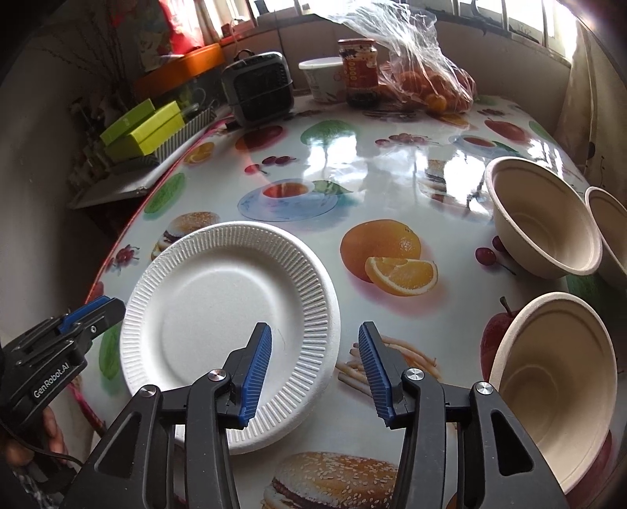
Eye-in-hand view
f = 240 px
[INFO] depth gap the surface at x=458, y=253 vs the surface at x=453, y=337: 33 millimeters
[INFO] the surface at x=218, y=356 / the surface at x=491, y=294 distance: 205 millimeters
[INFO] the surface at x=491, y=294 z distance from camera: 144 millimeters
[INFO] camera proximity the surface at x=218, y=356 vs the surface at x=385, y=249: the surface at x=218, y=356
